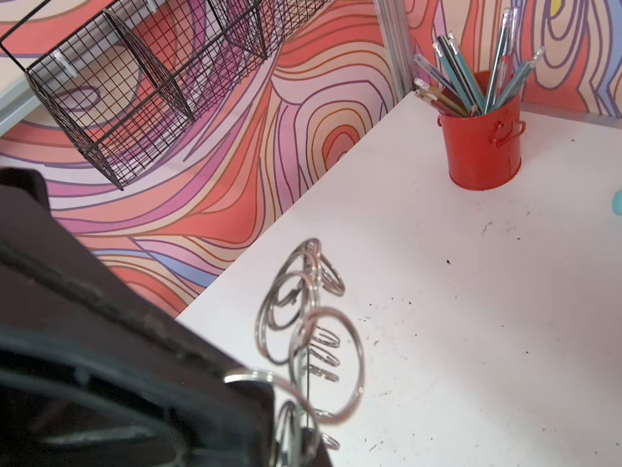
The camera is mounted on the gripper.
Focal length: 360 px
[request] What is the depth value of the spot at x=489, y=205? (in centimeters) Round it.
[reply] about 51 cm
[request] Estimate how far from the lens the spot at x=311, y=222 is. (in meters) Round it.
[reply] about 0.63 m
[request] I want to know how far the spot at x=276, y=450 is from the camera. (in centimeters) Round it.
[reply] about 8 cm
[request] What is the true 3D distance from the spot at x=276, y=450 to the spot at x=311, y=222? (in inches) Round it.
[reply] about 22 in
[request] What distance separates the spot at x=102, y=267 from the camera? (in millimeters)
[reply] about 74 mm
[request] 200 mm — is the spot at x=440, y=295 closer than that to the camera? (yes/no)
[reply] no
